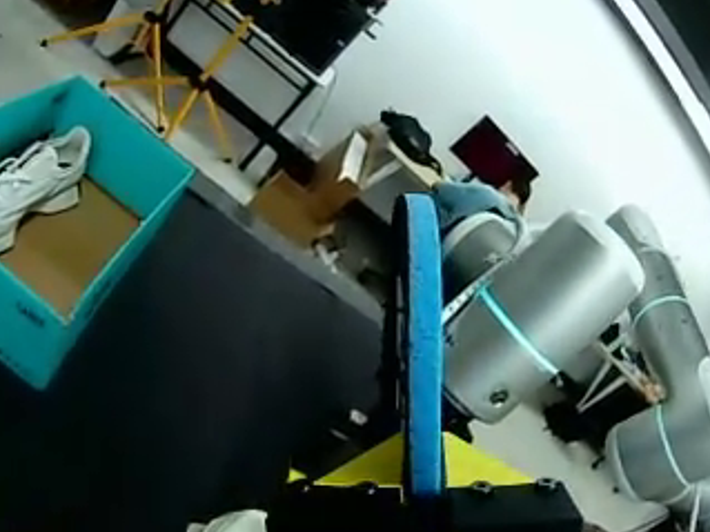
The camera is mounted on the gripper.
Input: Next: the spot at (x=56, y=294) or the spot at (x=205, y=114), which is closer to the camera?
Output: spot at (x=56, y=294)
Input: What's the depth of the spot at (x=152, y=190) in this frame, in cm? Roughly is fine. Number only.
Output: 76
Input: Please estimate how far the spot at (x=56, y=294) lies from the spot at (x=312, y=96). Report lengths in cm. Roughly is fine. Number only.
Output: 281
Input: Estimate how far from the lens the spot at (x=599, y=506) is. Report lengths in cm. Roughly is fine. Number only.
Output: 301
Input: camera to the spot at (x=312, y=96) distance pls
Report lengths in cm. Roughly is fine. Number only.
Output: 311
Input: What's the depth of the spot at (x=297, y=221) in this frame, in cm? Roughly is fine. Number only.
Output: 262
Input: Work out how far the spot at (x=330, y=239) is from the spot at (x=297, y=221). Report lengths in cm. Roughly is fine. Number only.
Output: 43
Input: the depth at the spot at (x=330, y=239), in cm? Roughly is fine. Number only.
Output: 301
